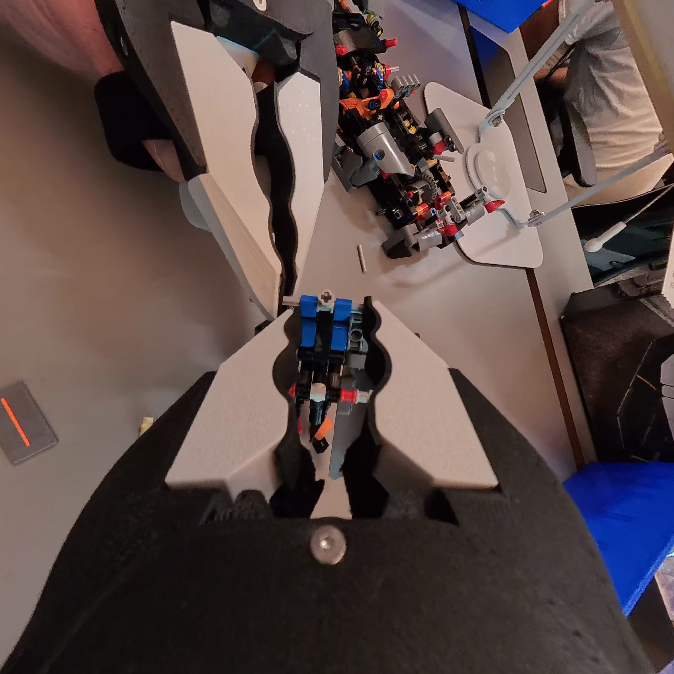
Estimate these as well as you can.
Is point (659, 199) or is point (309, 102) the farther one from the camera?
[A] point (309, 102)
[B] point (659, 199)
[B] point (659, 199)
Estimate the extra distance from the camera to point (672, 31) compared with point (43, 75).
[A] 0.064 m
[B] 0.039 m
[B] 0.039 m
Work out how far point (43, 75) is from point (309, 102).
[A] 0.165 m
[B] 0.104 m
[A] 0.165 m
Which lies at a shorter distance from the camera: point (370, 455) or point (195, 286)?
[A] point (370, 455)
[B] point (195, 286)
[A] point (370, 455)
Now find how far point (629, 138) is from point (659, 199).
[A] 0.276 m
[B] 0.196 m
[B] 0.196 m
